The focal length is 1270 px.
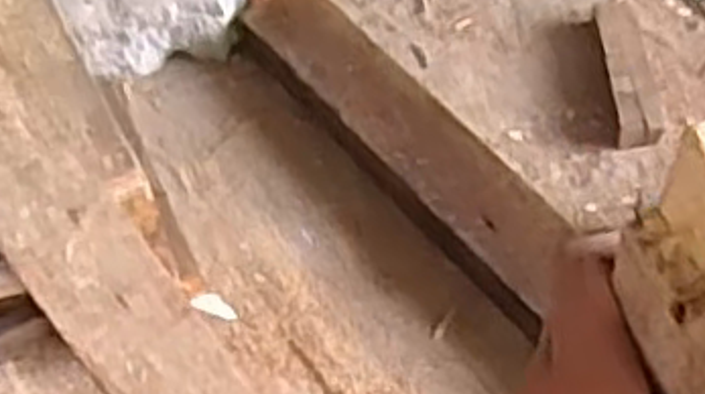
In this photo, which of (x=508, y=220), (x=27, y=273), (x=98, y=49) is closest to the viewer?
(x=27, y=273)

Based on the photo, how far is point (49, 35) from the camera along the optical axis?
2.267 ft

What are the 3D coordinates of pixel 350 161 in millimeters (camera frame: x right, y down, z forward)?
(-1, -25, 885)

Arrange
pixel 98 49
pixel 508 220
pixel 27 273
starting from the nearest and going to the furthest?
pixel 27 273
pixel 508 220
pixel 98 49

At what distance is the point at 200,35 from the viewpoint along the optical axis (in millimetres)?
918

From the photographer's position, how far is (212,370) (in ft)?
2.030

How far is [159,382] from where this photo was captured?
0.614m

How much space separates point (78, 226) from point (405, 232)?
0.974 feet

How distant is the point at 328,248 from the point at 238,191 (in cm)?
7.7

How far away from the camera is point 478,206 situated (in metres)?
0.821

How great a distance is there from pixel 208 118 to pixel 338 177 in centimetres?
10.9

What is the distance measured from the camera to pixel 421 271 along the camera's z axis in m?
0.840

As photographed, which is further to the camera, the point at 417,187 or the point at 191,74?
the point at 191,74

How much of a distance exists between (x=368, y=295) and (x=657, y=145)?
0.229 meters

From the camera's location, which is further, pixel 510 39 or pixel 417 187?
pixel 510 39

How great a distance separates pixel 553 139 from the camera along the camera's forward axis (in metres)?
0.897

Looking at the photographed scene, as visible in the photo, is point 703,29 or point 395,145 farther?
point 703,29

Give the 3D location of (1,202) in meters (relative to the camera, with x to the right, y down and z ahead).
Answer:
(-0.165, 0.002, 0.600)

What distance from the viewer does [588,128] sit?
0.898 meters

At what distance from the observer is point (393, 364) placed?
815mm

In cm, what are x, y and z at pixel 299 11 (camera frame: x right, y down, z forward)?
(-3.8, -13.5, 91.3)

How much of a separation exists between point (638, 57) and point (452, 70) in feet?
0.443

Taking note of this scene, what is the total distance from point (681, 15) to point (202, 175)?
379 millimetres
